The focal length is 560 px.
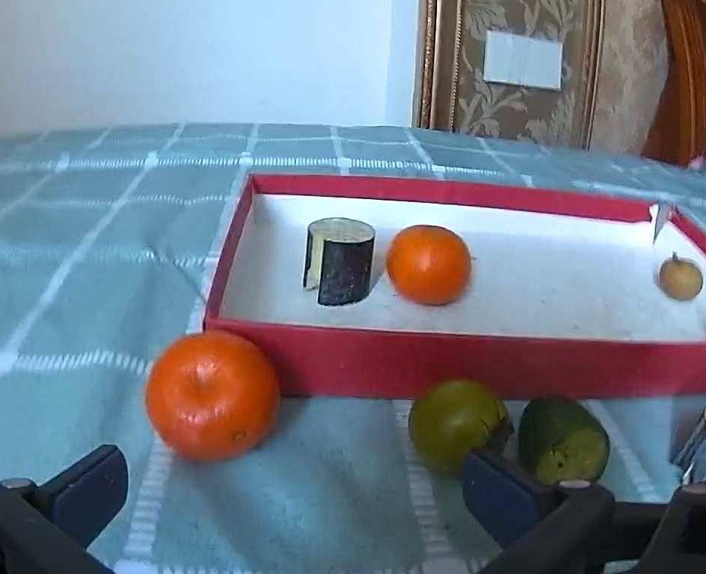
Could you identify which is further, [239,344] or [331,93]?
[331,93]

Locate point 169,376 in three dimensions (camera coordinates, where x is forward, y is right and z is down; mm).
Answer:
(171, -58, 28)

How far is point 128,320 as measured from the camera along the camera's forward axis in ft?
0.834

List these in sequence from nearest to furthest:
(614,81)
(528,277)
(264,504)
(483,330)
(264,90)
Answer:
(264,504) < (483,330) < (528,277) < (264,90) < (614,81)

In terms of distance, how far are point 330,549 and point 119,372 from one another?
0.394ft

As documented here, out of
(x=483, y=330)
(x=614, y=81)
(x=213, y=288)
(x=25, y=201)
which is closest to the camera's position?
(x=213, y=288)

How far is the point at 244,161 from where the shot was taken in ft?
1.648

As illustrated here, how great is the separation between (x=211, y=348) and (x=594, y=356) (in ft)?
0.486

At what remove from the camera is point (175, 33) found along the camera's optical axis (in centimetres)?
76.9

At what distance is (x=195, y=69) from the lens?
2.645ft

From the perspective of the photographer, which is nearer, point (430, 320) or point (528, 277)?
point (430, 320)

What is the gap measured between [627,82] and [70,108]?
43.21 inches

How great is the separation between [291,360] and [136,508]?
0.079 meters

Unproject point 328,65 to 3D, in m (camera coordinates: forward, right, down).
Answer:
(0.875, -0.034, -0.363)

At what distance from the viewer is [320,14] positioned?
832 mm

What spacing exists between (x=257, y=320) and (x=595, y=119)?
3.497 ft

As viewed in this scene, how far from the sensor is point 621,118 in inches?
43.56

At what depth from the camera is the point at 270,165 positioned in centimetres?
50.0

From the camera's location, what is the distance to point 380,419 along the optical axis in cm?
21.0

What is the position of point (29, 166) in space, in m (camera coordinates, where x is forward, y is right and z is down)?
(0.478, -0.314, -0.123)

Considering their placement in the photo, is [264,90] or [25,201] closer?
[25,201]

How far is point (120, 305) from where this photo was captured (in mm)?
266

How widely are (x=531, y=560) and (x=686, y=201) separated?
0.611m
